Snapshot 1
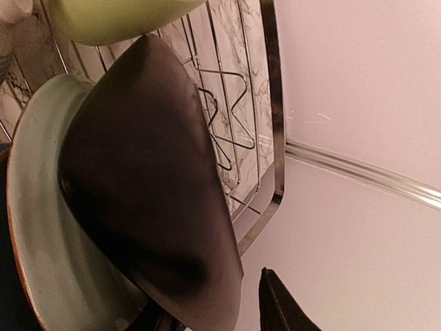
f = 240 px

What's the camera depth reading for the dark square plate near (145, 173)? approximately 6.6 cm
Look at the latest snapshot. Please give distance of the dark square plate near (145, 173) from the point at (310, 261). approximately 40.8 cm
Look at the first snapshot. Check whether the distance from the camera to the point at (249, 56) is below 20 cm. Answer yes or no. no
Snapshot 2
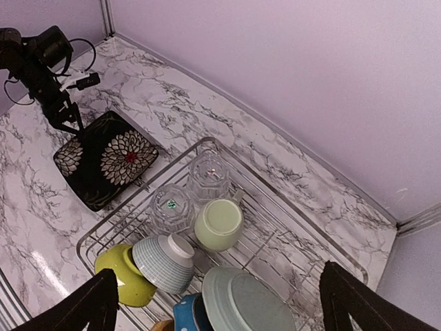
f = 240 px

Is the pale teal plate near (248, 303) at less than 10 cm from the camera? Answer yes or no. no
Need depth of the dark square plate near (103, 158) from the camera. approximately 48.8 cm
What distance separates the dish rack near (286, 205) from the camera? approximately 49.7 cm
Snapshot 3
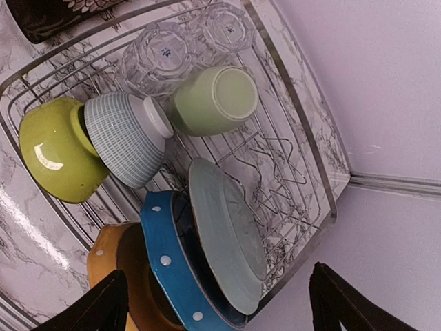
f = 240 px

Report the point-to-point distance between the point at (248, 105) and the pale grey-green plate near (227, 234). approximately 13.0 cm
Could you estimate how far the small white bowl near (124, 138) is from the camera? approximately 19.5 cm
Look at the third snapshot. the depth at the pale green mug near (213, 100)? approximately 21.9 cm
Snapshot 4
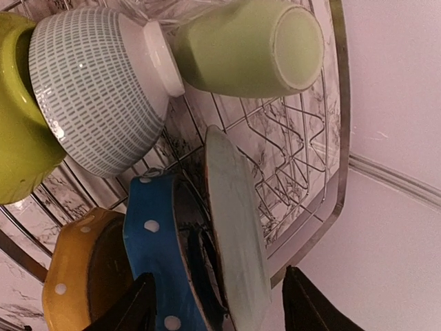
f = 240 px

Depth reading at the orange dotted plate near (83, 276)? approximately 10.9 cm
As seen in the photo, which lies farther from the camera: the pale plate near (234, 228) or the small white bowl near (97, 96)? the pale plate
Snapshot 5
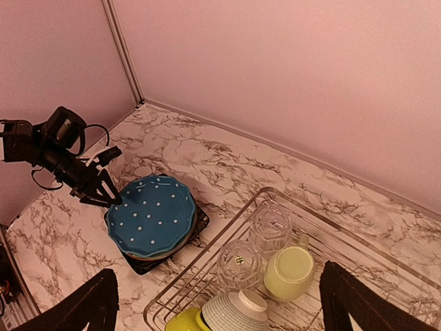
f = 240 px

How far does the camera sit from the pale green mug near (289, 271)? approximately 29.1 cm
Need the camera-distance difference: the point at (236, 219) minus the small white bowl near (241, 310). approximately 21.8 cm
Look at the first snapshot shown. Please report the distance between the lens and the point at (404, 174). approximately 40.7 cm
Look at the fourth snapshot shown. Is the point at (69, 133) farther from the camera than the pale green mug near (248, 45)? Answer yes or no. no
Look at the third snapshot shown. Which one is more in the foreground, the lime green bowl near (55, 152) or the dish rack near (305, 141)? the lime green bowl
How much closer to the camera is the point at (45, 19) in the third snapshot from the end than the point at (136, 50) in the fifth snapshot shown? 52.1 cm
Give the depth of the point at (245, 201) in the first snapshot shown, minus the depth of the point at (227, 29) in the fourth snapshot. 34.6 cm
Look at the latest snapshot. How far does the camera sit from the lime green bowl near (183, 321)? approximately 28.3 cm
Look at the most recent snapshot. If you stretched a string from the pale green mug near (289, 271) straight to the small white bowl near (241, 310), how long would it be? approximately 8.5 cm
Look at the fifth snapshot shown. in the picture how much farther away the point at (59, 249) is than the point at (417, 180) approximately 7.0 cm
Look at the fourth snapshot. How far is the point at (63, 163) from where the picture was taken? approximately 18.7 cm
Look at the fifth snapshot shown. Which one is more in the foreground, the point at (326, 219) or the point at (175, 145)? the point at (326, 219)
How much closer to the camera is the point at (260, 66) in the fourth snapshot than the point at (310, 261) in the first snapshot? 25.6 cm
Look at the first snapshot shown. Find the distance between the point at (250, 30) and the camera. approximately 32.5 cm
